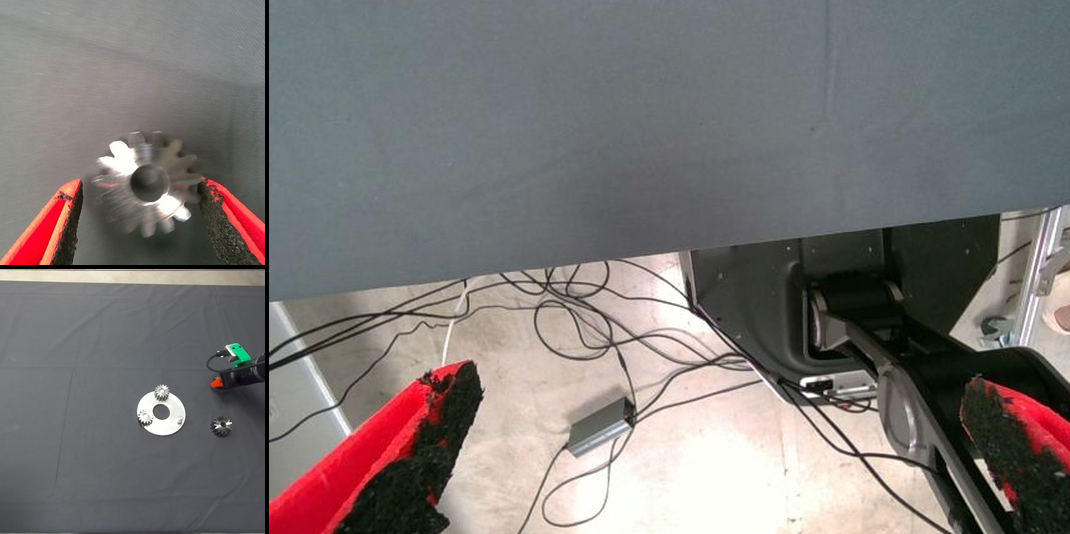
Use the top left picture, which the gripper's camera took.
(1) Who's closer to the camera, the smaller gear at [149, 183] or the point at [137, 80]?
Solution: The smaller gear at [149, 183] is nearer.
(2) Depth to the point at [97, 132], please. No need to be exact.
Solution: Depth: 11 cm.
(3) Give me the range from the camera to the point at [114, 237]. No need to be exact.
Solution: The camera is 11 cm from the point at [114, 237].
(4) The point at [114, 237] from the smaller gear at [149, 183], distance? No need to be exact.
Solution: Best guess: 5 cm.
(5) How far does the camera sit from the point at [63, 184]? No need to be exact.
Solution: It's 11 cm away.
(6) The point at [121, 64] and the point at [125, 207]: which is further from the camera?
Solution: The point at [121, 64] is further away.
